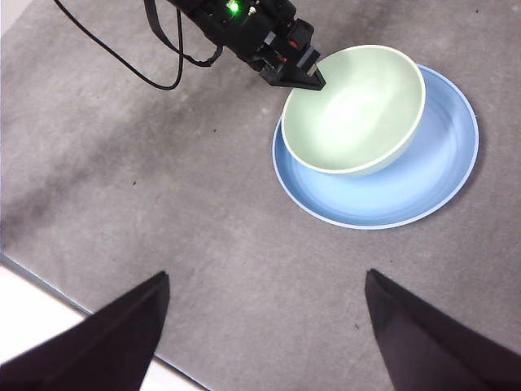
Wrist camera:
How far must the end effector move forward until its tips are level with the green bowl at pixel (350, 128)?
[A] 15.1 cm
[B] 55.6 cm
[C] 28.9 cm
C
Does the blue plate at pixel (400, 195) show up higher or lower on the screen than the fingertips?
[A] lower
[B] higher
B
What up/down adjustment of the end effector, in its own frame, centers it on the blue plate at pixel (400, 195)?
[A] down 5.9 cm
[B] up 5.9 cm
A
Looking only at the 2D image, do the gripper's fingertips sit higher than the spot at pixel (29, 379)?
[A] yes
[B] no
A
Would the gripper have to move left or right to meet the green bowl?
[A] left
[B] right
B
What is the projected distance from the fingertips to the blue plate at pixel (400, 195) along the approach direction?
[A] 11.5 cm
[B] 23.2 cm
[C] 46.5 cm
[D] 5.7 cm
B
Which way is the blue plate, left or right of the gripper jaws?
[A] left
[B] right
B
